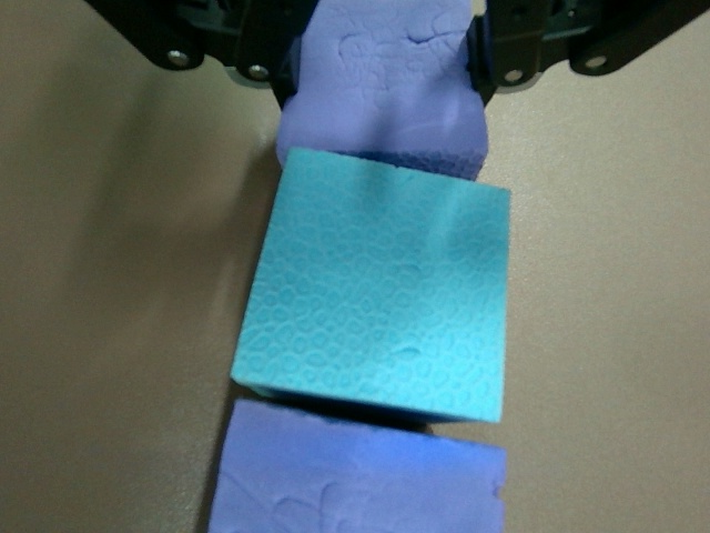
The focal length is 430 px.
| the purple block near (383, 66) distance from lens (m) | 0.131 |
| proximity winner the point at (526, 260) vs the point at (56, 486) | point at (56, 486) |
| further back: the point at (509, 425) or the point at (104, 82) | point at (104, 82) |
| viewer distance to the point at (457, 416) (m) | 0.096 |
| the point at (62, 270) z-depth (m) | 0.159 |
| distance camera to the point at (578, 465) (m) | 0.142 |
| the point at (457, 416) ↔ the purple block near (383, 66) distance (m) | 0.102 |
